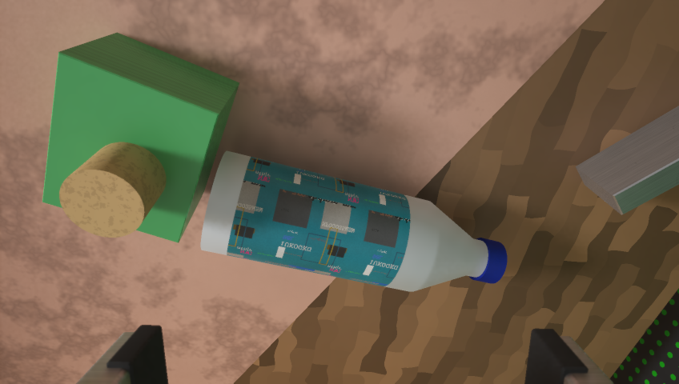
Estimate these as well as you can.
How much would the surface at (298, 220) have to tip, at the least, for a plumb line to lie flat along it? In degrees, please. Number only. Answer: 58
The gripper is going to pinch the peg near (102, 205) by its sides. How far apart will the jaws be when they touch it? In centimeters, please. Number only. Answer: 3.6
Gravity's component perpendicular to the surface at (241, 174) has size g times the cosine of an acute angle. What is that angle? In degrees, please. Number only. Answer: 66
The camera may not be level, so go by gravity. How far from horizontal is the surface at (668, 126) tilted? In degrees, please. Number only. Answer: 90
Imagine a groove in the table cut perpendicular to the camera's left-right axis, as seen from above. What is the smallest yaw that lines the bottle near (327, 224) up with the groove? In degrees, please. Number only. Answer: 68
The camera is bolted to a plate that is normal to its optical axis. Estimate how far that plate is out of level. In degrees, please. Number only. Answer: 30
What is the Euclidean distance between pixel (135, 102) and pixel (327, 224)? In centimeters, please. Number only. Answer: 11.5
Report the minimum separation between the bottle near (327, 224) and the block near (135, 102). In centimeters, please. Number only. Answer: 0.6
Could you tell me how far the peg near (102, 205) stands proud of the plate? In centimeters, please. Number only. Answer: 3.0
